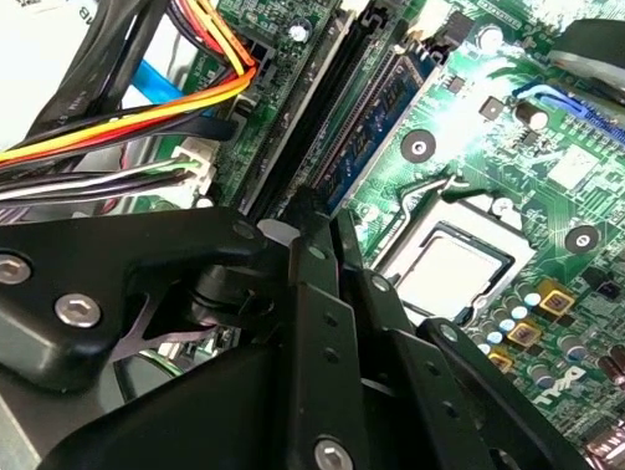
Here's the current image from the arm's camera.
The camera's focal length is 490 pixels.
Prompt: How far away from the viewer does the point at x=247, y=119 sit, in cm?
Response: 16.8 cm

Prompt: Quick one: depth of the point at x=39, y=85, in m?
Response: 0.178 m

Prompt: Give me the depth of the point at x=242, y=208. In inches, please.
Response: 6.7 in

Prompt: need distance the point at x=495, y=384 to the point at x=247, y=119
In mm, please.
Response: 111 mm

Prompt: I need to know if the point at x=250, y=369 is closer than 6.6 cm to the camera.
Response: no

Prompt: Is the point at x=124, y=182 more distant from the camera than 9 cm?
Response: yes

